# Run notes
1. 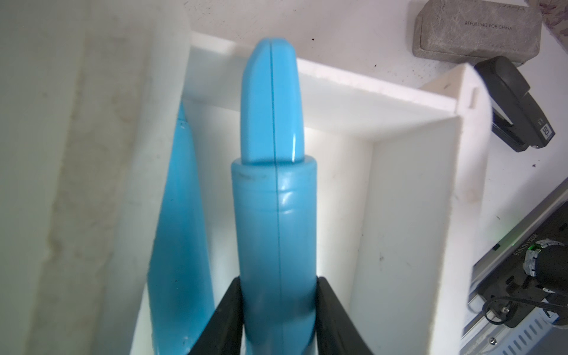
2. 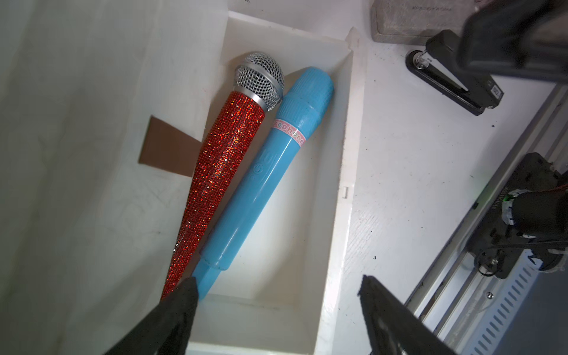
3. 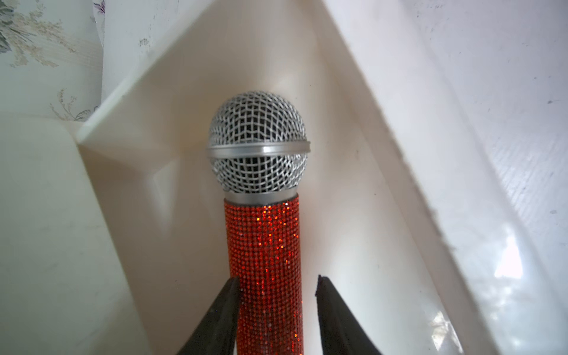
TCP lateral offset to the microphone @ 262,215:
Left by 8 mm.
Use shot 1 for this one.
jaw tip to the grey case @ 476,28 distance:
412 mm.
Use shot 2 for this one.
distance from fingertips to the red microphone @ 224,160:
119 mm.
